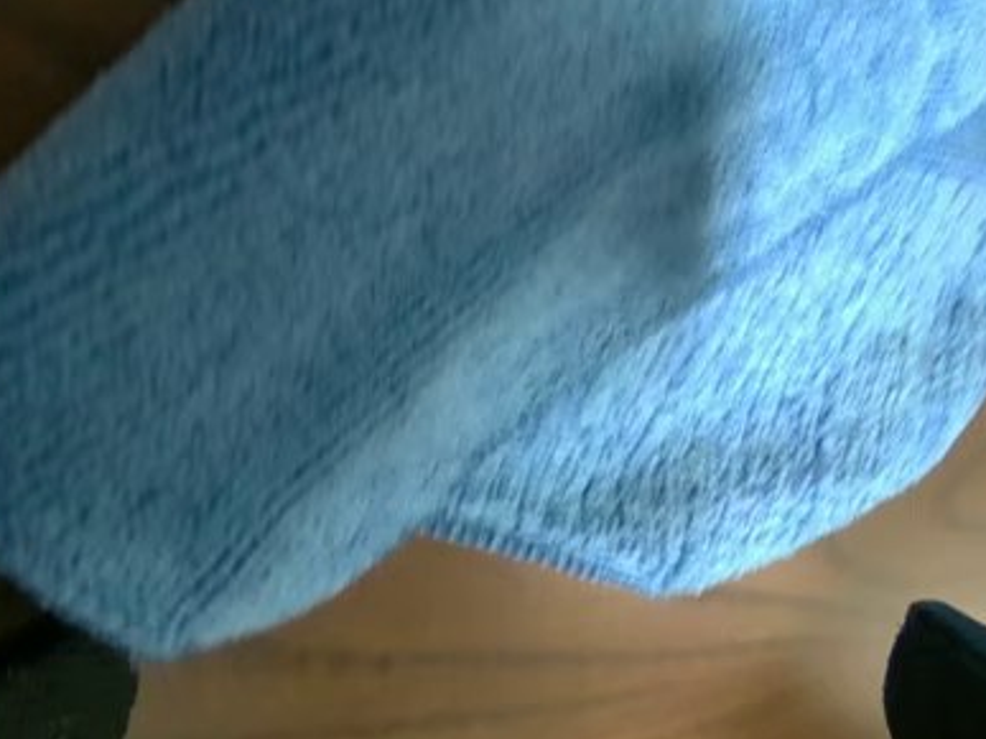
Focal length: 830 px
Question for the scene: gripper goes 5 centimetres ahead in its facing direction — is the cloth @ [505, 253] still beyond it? no
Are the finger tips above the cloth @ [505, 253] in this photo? no
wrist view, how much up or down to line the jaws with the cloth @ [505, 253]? 3.7 centimetres up
